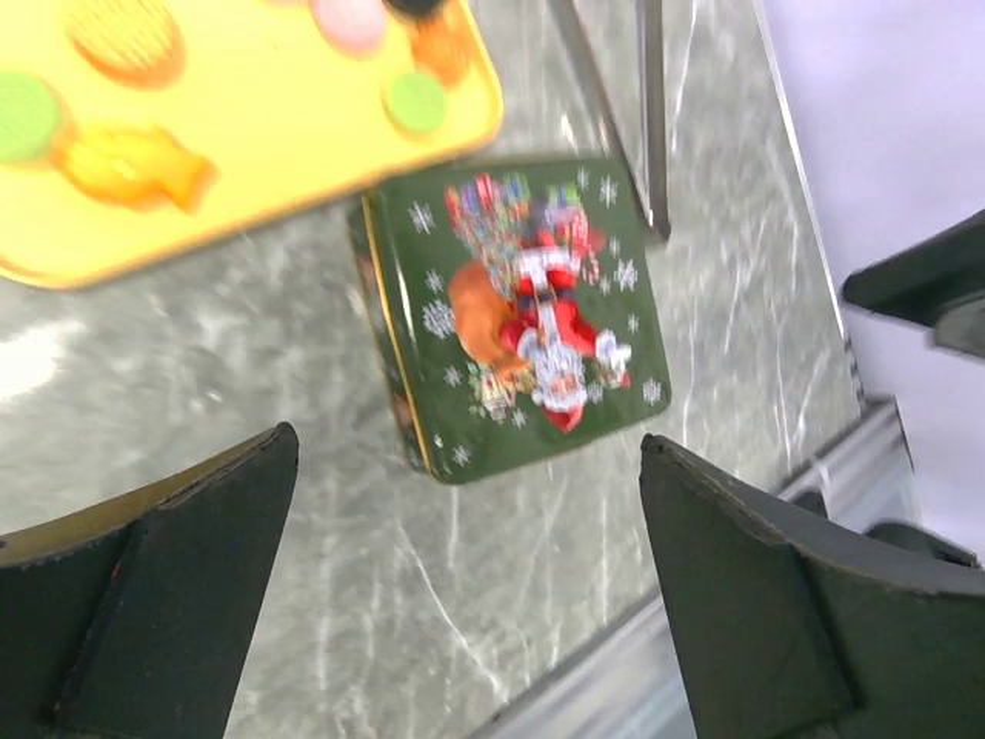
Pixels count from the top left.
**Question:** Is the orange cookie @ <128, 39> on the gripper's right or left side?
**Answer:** Left.

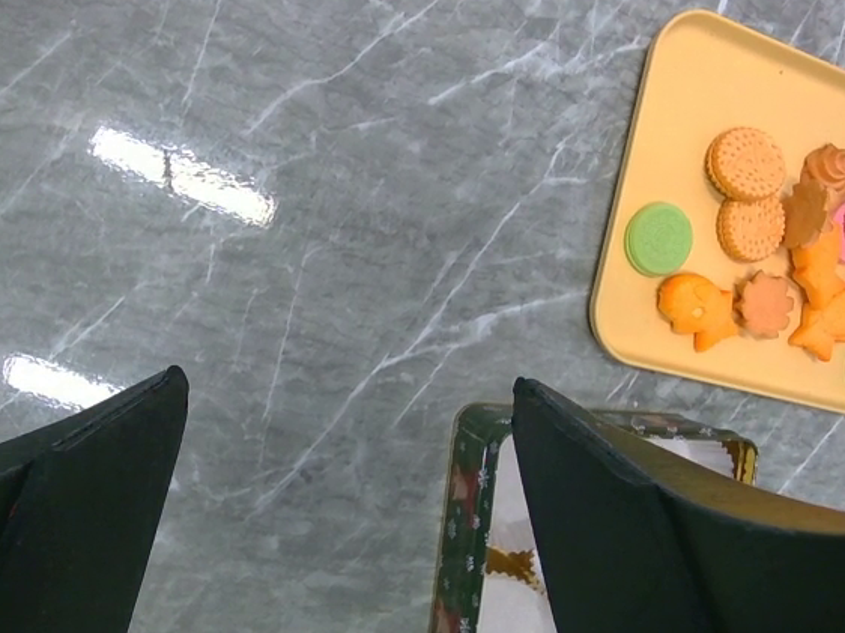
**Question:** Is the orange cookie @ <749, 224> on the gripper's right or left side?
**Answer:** Right.

